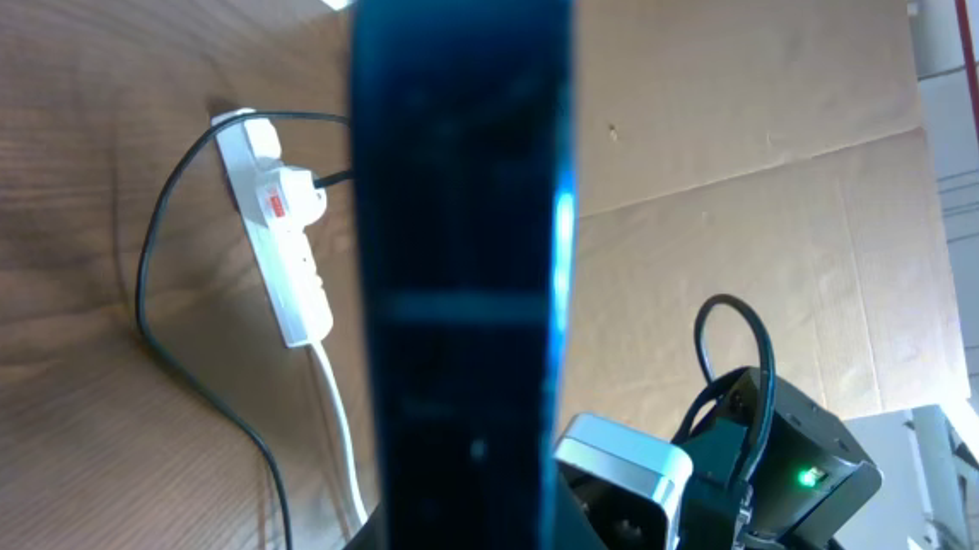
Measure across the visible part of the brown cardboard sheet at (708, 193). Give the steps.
Actual size ≈ 50.9 cm
Opposite edges: (580, 193), (935, 193)
Size in the image = 935 - 580 = 355 px
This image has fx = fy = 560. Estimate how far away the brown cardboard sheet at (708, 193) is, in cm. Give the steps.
Distance from the camera = focal length * actual size / size in the image = 560 * 50.9 / 355 = 80.3 cm
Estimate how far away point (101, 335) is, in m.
0.302
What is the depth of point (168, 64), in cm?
41.9
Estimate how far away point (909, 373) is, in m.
0.840
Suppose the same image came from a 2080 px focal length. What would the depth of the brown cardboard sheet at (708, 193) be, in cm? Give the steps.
Distance from the camera = focal length * actual size / size in the image = 2080 * 50.9 / 355 = 298.2 cm
